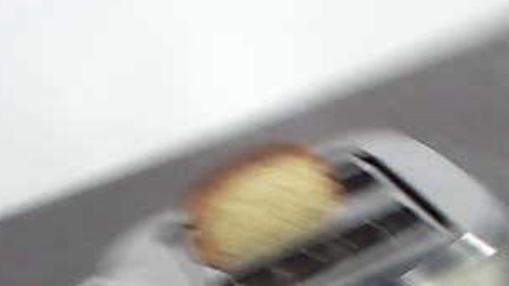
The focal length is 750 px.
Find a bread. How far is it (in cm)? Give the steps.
Position in the image: (271, 198)
Opposite edges: (191, 238), (328, 170)
Apparent span = sqrt((328 - 191)**2 + (238 - 170)**2) = 153 px
Physical span ~ 10.4 cm
Depth = focal length * physical span / apparent span = 750 * 10.4 / 153 = 51.0 cm
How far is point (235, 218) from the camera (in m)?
0.501
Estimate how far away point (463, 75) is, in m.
1.005
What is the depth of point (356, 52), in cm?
101.8
